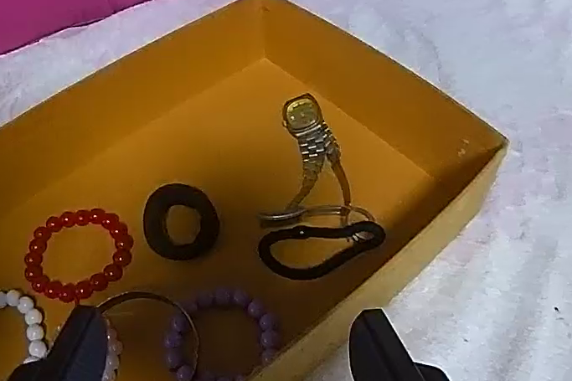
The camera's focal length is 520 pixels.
Prompt: Which direction, left or right as seen in the image, should the gold watch be nudged to get it closer to the black scrunchie?
Response: left

Prompt: Filling the blank in 'the gold watch is to the ___ of the black scrunchie', which word makes it true, left or right?
Response: right

